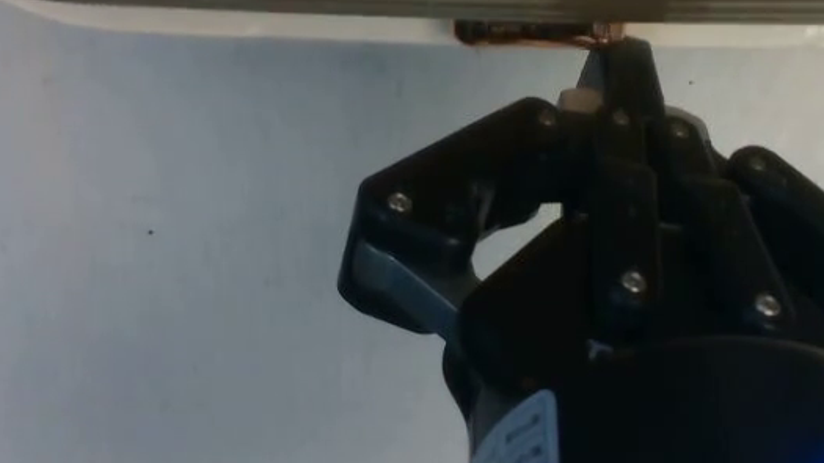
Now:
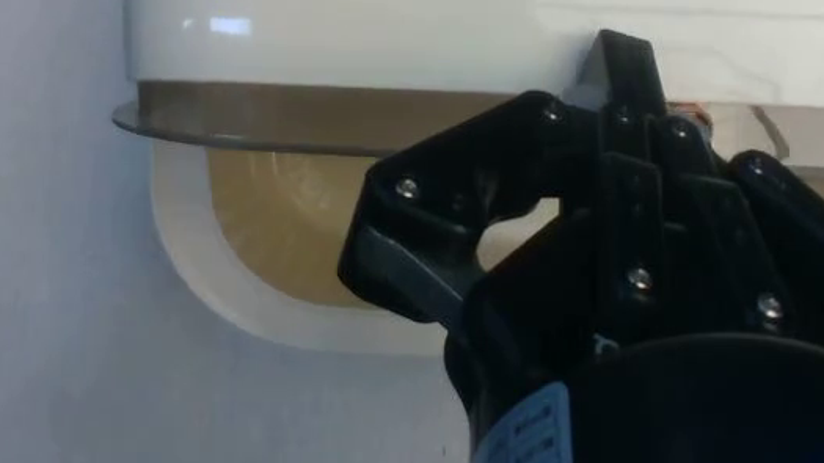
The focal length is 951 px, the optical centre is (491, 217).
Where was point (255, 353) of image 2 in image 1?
[104, 57]
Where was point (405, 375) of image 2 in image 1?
[322, 84]
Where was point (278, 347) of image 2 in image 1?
[136, 47]
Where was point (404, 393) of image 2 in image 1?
[322, 108]
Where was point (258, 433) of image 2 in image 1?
[130, 166]
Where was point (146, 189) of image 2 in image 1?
out of view
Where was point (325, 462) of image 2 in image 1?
[227, 201]
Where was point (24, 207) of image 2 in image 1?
out of view
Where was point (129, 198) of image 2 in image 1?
out of view
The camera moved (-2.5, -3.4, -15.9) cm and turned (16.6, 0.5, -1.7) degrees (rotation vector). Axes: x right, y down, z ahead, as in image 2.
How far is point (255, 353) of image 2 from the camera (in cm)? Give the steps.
Match in image 1: (104, 57)
Lens distortion: small
Without the rotation = (104, 57) rotated by (-16.6, -0.5, 1.7) degrees = (98, 323)
Parallax in x = 98 − 255 = -157 px
Pixels from centre = 98 − 491 = -393 px
Depth = (focal length × move right − pixels from centre × move ahead) ÷ parallax = (951 × (-2.5) − (-393) × (-15.9)) ÷ (-157) = (-2377.5 − 6248.7) ÷ (-157) = -8626.2 ÷ (-157) = 54.9 cm
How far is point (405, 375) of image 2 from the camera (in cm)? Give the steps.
Match in image 1: (322, 84)
Lens distortion: small
Without the rotation = (322, 84) rotated by (-16.6, -0.5, 1.7) degrees = (313, 356)
Parallax in x = 313 − 405 = -92 px
Pixels from centre = 313 − 491 = -178 px
Depth = (focal length × move right − pixels from centre × move ahead) ÷ parallax = (951 × (-2.5) − (-178) × (-15.9)) ÷ (-92) = (-2377.5 − 2830.2) ÷ (-92) = -5207.7 ÷ (-92) = 56.6 cm
